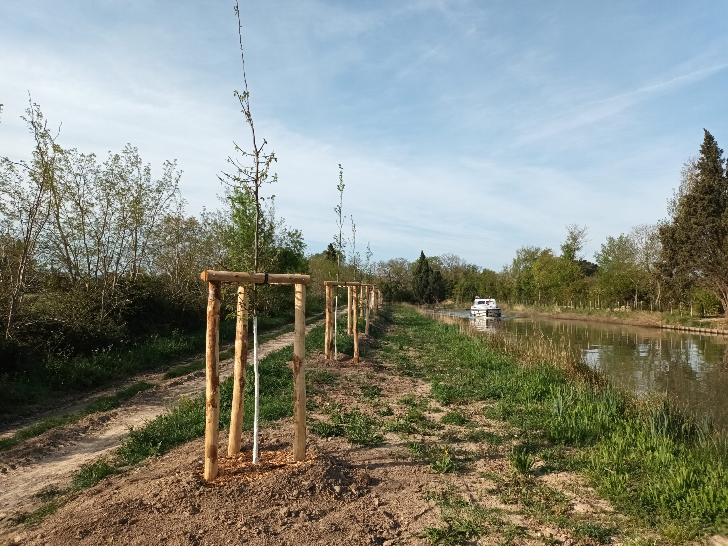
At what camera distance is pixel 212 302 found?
393 cm

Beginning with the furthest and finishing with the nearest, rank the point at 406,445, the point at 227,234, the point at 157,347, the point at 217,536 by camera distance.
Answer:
the point at 227,234
the point at 157,347
the point at 406,445
the point at 217,536

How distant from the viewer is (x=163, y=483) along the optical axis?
3.96 meters

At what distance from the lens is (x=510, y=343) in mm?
14953

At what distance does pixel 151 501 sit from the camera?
3641 mm

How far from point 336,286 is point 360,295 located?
892cm

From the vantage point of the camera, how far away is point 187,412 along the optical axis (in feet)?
21.3

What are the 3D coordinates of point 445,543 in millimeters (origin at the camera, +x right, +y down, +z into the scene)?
(599, 1995, 3271)

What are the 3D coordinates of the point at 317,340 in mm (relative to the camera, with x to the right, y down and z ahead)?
(-1469, 2142, 14016)

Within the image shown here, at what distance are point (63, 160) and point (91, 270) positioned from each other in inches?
129

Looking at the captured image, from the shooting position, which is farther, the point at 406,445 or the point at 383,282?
the point at 383,282

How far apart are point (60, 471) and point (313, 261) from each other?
36355 mm

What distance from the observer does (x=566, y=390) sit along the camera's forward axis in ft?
25.3

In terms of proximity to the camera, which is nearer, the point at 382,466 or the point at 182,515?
the point at 182,515

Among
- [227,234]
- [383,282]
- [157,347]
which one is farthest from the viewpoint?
[383,282]

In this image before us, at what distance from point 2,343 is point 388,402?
7.70 metres

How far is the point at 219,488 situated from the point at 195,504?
254 millimetres

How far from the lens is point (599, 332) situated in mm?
27609

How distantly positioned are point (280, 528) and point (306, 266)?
3061 cm

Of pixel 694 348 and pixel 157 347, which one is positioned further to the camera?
pixel 694 348

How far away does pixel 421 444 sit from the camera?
5.38 meters

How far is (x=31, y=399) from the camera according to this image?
26.2ft

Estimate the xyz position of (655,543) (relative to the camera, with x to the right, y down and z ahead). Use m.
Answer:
(2.14, 1.98, 3.25)
